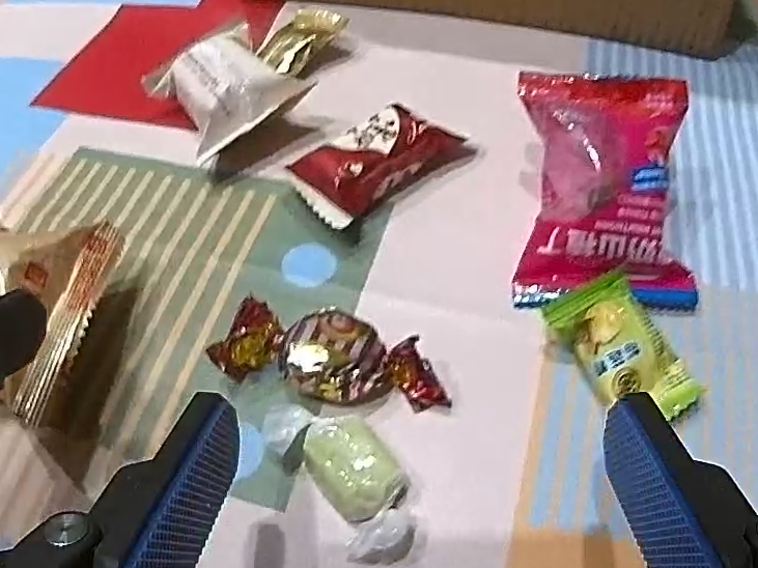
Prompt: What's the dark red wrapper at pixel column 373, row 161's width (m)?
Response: 0.026 m

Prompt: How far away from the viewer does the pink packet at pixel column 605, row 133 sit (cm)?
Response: 18.8 cm

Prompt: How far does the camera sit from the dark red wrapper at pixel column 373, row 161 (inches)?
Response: 8.0 in

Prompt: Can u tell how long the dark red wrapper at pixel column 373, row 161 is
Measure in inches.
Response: 2.0 in

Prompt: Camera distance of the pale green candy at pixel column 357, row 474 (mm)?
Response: 145 mm

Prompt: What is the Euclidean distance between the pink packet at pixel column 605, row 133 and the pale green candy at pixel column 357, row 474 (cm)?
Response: 12.1 cm

